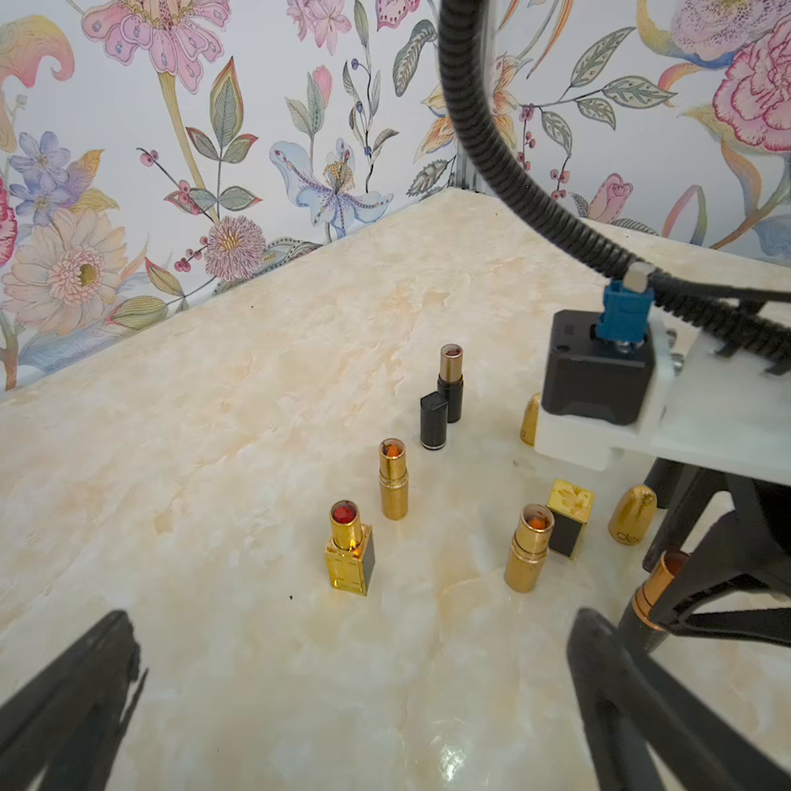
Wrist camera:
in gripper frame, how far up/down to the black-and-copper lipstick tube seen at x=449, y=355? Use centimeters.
5.1 centimeters down
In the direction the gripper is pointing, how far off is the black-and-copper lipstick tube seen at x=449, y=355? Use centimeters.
25.9 centimeters
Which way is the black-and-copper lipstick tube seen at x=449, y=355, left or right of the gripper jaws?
Right
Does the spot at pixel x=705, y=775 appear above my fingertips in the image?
No
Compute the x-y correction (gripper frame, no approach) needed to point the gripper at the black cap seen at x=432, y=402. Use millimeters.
60 millimeters right, 76 millimeters down
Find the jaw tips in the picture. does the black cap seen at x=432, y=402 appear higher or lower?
Higher
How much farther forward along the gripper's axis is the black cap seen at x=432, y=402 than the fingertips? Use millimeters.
234 millimeters
